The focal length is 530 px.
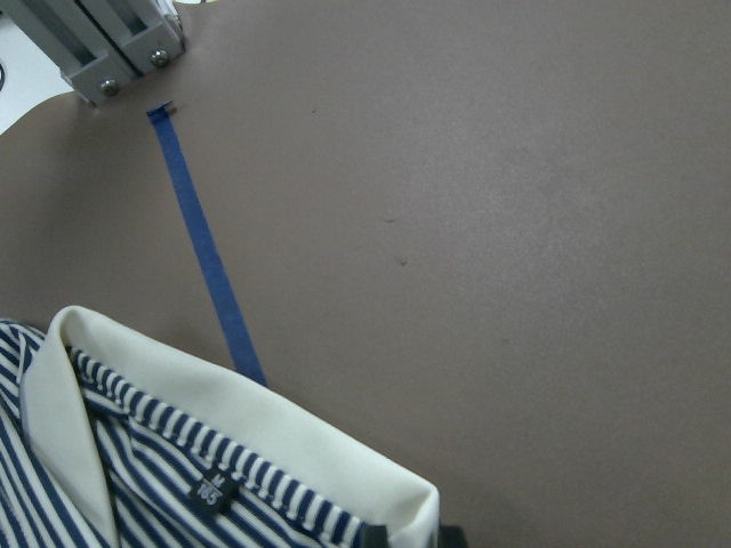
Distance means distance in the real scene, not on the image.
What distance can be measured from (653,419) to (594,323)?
0.035m

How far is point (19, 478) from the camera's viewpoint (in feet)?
0.643

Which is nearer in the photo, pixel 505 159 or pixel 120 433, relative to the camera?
pixel 120 433

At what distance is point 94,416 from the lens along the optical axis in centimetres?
20.5

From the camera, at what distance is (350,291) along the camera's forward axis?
0.211 metres

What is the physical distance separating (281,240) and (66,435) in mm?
111

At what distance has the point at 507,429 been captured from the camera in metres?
0.173

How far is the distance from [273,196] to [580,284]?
0.137 m

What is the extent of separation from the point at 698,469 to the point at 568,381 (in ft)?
0.141

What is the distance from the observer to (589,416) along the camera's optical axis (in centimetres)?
16.9

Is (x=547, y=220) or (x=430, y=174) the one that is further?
(x=430, y=174)

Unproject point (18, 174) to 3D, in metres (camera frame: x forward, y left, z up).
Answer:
(0.299, 0.198, 0.056)

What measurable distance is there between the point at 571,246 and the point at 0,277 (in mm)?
271

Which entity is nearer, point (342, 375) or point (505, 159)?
point (342, 375)

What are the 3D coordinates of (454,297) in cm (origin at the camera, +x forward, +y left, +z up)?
(19.8, -3.3, -0.9)

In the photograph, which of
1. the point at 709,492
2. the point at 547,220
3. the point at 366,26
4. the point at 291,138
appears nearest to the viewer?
the point at 709,492

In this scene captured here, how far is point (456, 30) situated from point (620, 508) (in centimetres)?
21.7

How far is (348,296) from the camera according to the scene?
21.0 cm

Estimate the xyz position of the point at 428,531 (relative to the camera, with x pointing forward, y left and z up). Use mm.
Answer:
(155, -18, -76)

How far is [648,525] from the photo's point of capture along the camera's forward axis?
0.498ft

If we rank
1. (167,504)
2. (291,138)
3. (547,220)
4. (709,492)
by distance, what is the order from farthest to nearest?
1. (291,138)
2. (547,220)
3. (167,504)
4. (709,492)

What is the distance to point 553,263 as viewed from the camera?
194 mm

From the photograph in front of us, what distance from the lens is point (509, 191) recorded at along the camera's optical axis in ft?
0.695
